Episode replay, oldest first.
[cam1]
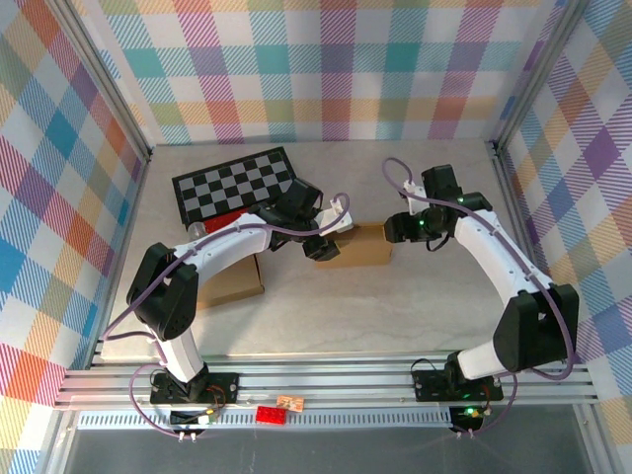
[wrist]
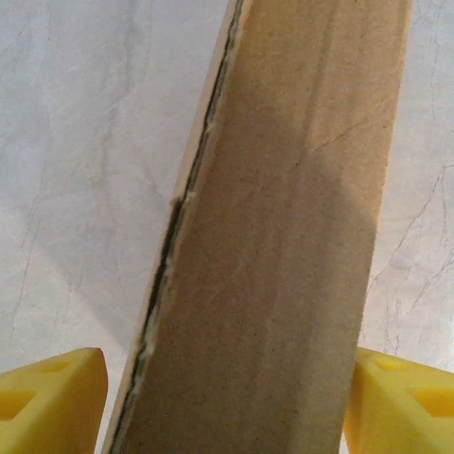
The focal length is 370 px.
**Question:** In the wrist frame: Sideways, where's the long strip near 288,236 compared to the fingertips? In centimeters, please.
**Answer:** right: 1.3

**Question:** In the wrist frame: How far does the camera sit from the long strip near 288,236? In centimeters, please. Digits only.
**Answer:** 7.3

